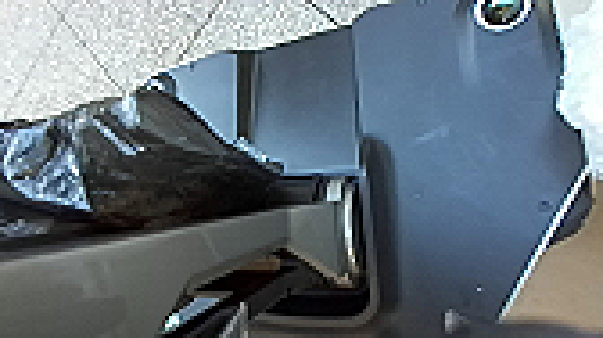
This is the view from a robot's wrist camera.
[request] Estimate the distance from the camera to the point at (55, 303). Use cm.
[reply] 10.7
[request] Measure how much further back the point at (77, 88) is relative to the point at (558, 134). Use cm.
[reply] 70.8
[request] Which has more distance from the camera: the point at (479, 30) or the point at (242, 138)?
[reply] point at (242, 138)
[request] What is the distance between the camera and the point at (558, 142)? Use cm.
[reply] 35.1
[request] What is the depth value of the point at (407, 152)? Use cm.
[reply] 40.0
